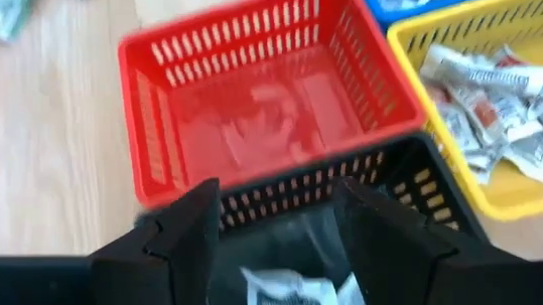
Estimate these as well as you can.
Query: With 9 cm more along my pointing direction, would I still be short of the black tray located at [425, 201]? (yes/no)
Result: No.
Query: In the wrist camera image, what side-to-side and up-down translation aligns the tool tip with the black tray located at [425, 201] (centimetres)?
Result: 8.4 to the right; 3.6 down
